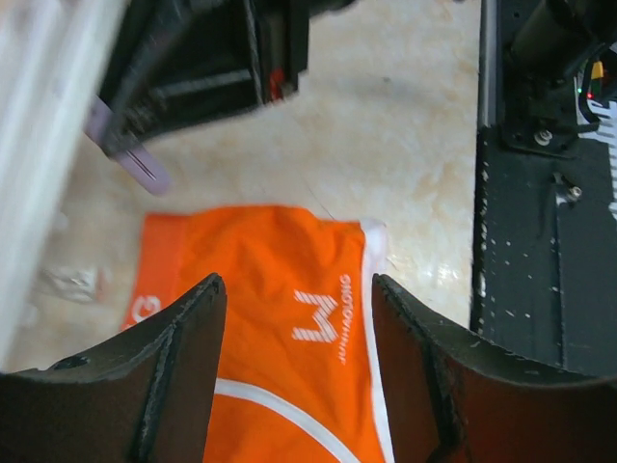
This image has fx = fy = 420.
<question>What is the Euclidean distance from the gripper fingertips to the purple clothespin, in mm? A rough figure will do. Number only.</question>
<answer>119</answer>
